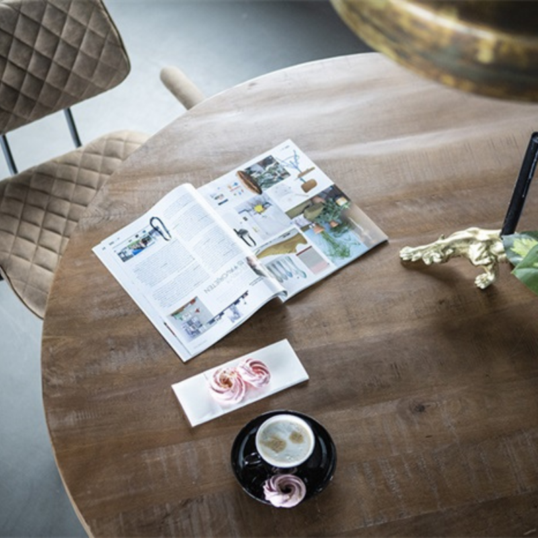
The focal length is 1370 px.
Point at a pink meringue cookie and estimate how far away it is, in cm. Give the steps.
Pixel: (284, 490)
Edge pixels: (263, 489), (306, 491)
Size in the image = sqrt((306 - 263)**2 + (491 - 489)**2) = 43 px
Actual size ~ 5.9 cm
Distance = focal length * actual size / size in the image = 1370 * 5.9 / 43 = 188.0 cm
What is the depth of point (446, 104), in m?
2.42
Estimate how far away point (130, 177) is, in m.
2.31
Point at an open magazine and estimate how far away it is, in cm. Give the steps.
Pixel: (235, 245)
Edge pixels: (126, 290), (350, 201)
Size in the image = sqrt((350 - 126)**2 + (290 - 201)**2) = 241 px
Actual size ~ 39.1 cm
Distance = focal length * actual size / size in the image = 1370 * 39.1 / 241 = 222.3 cm
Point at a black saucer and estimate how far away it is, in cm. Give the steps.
Pixel: (263, 471)
Edge pixels: (231, 458), (335, 458)
Size in the image = 335 - 231 = 104 px
Actual size ~ 14.6 cm
Distance = focal length * actual size / size in the image = 1370 * 14.6 / 104 = 192.3 cm
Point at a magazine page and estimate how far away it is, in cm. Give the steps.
Pixel: (187, 271)
Edge pixels: (132, 222), (243, 321)
Size in the image = sqrt((243 - 132)**2 + (321 - 222)**2) = 149 px
Actual size ~ 23.6 cm
Distance = focal length * actual size / size in the image = 1370 * 23.6 / 149 = 217.0 cm
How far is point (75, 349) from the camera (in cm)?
208.0
